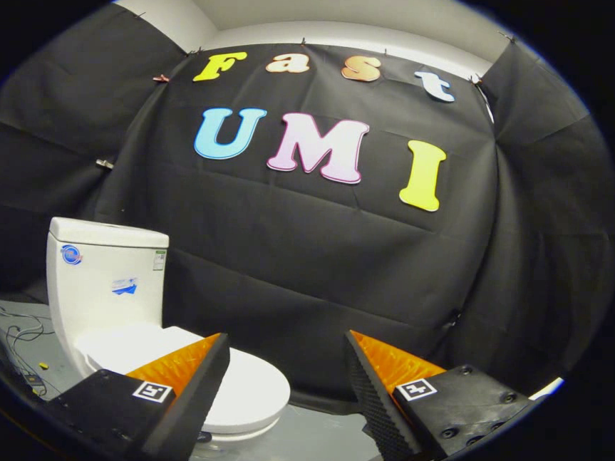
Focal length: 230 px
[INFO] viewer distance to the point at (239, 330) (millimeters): 751
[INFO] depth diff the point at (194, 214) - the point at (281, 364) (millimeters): 150
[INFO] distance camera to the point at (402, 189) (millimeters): 810
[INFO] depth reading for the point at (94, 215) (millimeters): 868
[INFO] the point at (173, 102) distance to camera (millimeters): 1046
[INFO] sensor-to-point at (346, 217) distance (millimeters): 801
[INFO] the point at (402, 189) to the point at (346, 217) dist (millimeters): 253
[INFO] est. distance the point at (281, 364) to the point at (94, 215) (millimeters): 1259
